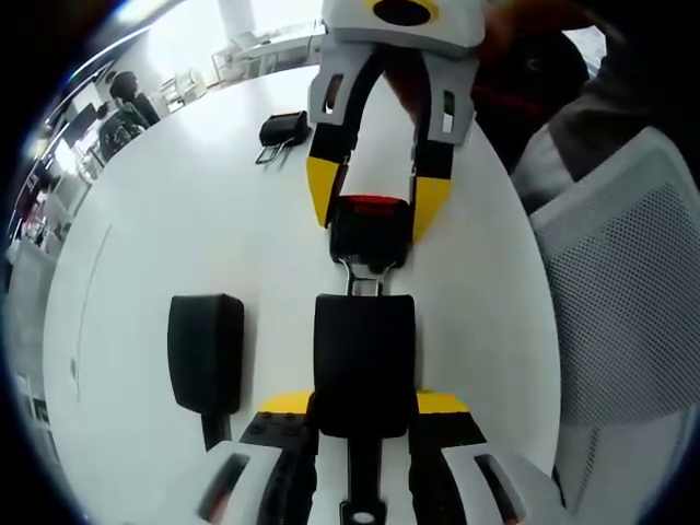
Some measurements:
What depth would a depth sensor at the camera report for the spot at column 338, row 308? -> 0.109 m
What's the depth to the spot at column 241, row 278? -> 0.150 m
What is the distance between the camera and the spot at column 374, row 190? -> 0.176 m
Which is closer: the spot at column 510, row 409, the spot at column 470, row 189? -> The spot at column 510, row 409
